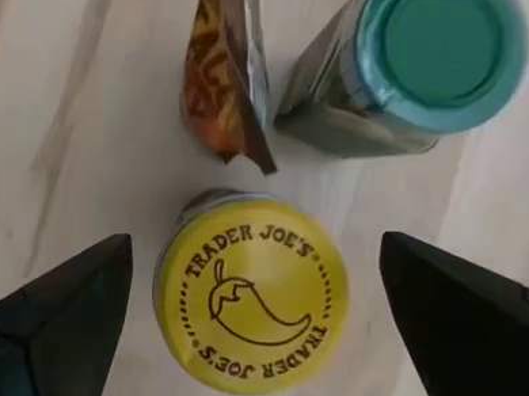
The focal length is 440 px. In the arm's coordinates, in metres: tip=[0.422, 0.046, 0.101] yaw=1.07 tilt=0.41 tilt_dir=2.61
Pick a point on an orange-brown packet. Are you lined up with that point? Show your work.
Orange-brown packet: pixel (228, 92)
Going straight down, the gripper lands at: (256, 251)
Gap right in the image ≈ -0.007 m
Gap up in the image ≈ 0.038 m
Image right, in the arm's axes = (cos(yaw), sin(yaw)) = (cos(1.07), sin(1.07)) = (0.480, 0.877)
Image up, in the arm's axes = (-sin(yaw), cos(yaw)) = (-0.877, 0.480)
Move = gap right · image right + gap up · image up = -0.007 · (0.480, 0.877) + 0.038 · (-0.877, 0.480) = (-0.037, 0.012) m
Target = tip + move = (0.422, 0.046) + (-0.037, 0.012) = (0.385, 0.058) m
Length of the move = √((-0.037)² + 0.012²) = 0.039 m
Lined up (within 0.02 m)? 0.039 ≥ 0.02, so no
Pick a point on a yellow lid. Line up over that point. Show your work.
Yellow lid: pixel (252, 277)
Going straight down, the gripper lands at: (256, 251)
Gap right in the image ≈ -0.001 m
Gap up in the image ≈ -0.006 m
Image right, in the arm's axes = (cos(yaw), sin(yaw)) = (cos(1.07), sin(1.07)) = (0.480, 0.877)
Image up, in the arm's axes = (-sin(yaw), cos(yaw)) = (-0.877, 0.480)
Move = gap right · image right + gap up · image up = -0.001 · (0.480, 0.877) + (-0.006) · (-0.877, 0.480) = (0.005, -0.004) m
Target = tip + move = (0.422, 0.046) + (0.005, -0.004) = (0.427, 0.042) m
Length of the move = √(0.005² + (-0.004)²) = 0.006 m
Lined up before the move (within 0.02 m)? 0.006 < 0.02, so yes
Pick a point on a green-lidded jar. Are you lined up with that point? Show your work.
Green-lidded jar: pixel (408, 68)
Going straight down, the gripper lands at: (256, 251)
Gap right in the image ≈ 0.037 m
Gap up in the image ≈ 0.045 m
Image right, in the arm's axes = (cos(yaw), sin(yaw)) = (cos(1.07), sin(1.07)) = (0.480, 0.877)
Image up, in the arm's axes = (-sin(yaw), cos(yaw)) = (-0.877, 0.480)
Move = gap right · image right + gap up · image up = 0.037 · (0.480, 0.877) + 0.045 · (-0.877, 0.480) = (-0.022, 0.054) m
Target = tip + move = (0.422, 0.046) + (-0.022, 0.054) = (0.400, 0.100) m
Length of the move = √((-0.022)² + 0.054²) = 0.058 m
Lined up (within 0.02 m)? 0.058 ≥ 0.02, so no
